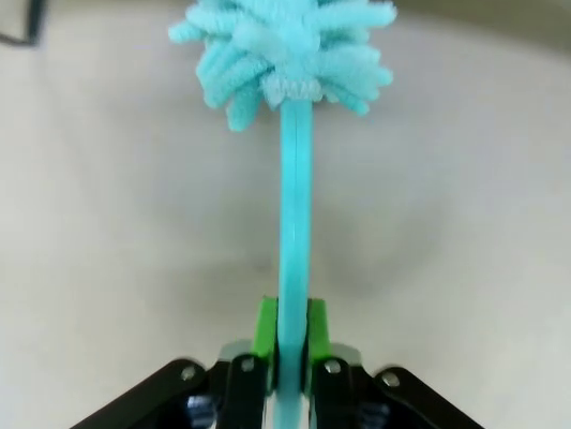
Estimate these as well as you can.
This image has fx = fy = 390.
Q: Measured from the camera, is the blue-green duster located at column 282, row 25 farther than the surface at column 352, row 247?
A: No.
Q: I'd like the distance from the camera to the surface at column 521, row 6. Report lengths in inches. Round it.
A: 6 in.
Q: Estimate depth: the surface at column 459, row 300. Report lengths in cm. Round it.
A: 20 cm.
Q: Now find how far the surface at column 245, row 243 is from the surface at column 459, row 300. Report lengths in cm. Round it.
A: 12 cm.
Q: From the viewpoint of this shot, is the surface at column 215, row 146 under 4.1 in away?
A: No.
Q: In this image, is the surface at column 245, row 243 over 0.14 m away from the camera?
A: Yes.
